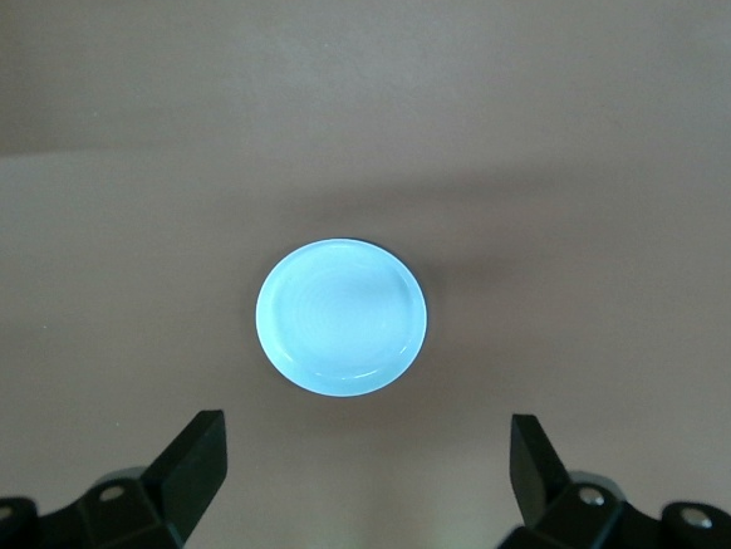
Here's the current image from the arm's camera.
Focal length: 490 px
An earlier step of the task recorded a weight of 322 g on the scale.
Q1. Would the light blue plate near [341, 317] remain out ahead of the end effector after it moves 560 millimetres forward? True or false?
A1. false

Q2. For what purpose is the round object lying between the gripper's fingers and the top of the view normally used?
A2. It appears to be a plate or shallow dish, which is normally used for holding or serving food.

Q3. Can you confirm the jaws are lined up with the light blue plate near [341, 317] to within 40 millimetres? True or false?
A3. false

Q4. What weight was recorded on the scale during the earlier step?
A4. 322 g

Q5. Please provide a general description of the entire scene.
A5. A round, light blue plate or shallow dish rests on a plain greyish-beige surface, with soft shadows around it. Two black gripper fingers with visible metal fasteners extend into view from the lower left and lower right corners. No other distinct objects are visible.

